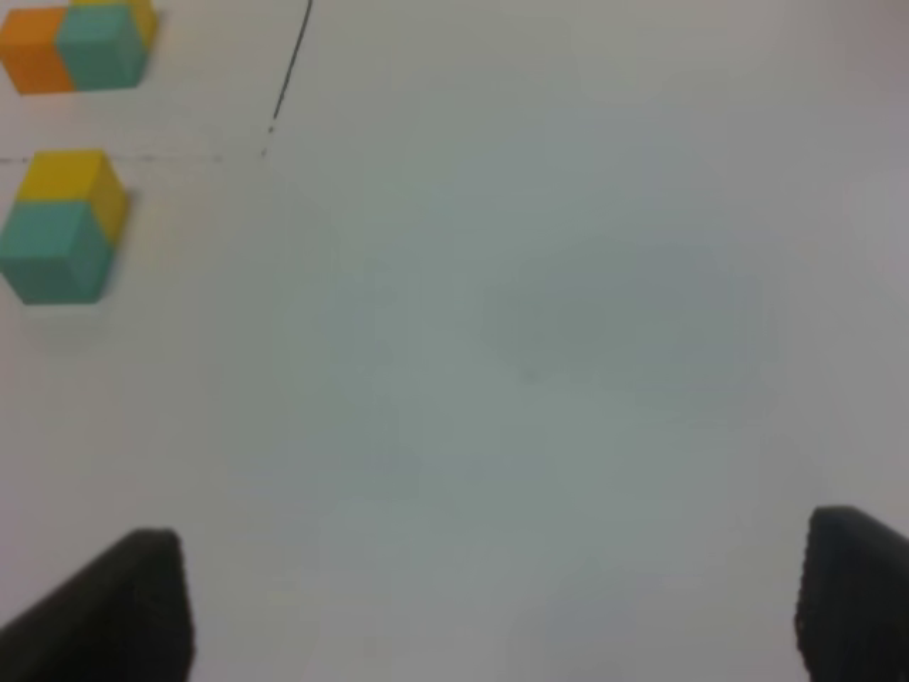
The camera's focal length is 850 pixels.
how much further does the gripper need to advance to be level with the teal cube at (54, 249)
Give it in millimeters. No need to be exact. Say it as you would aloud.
Three hundred millimetres.

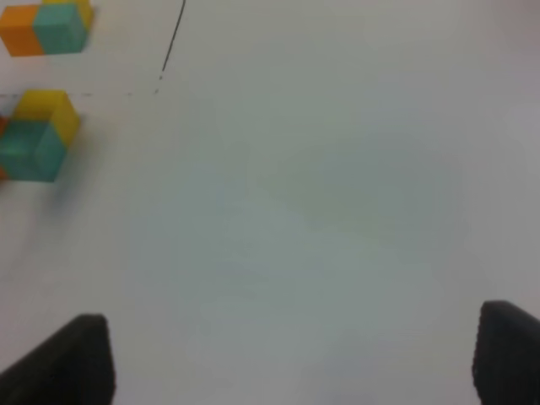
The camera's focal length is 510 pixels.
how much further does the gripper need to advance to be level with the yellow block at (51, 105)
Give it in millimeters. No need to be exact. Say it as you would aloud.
Three hundred forty-three millimetres.

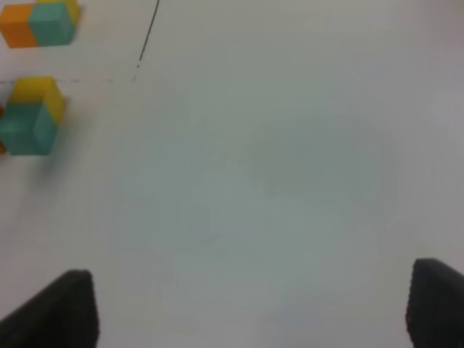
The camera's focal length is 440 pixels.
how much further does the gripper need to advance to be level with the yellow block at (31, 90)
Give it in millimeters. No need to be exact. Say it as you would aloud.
Three hundred forty-three millimetres.

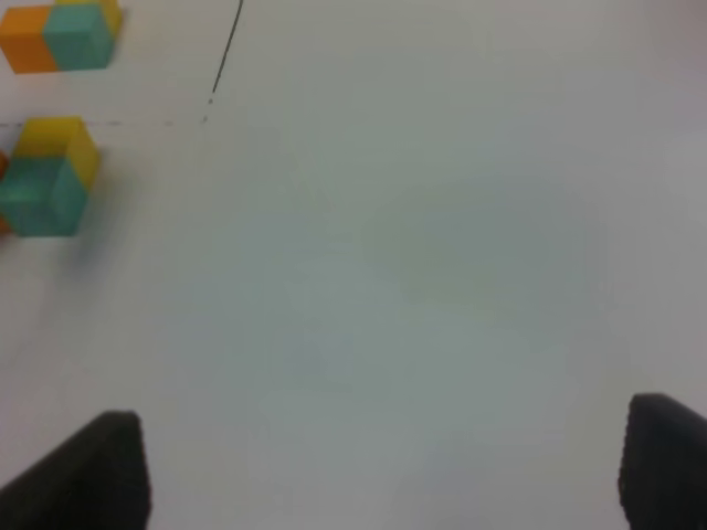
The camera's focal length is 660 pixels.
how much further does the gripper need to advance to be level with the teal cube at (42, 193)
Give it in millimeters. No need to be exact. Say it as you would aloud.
Three hundred millimetres.

